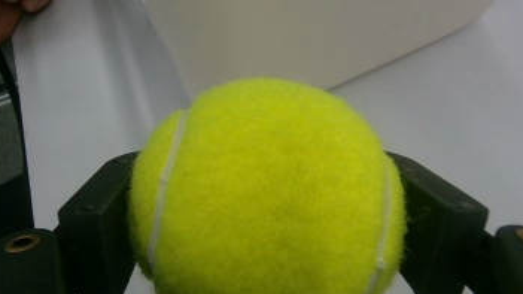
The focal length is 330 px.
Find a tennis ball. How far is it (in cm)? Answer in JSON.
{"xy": [267, 212], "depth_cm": 6.2}
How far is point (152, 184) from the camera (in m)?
0.070
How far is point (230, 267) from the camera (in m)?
0.062
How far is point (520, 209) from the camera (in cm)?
19.9
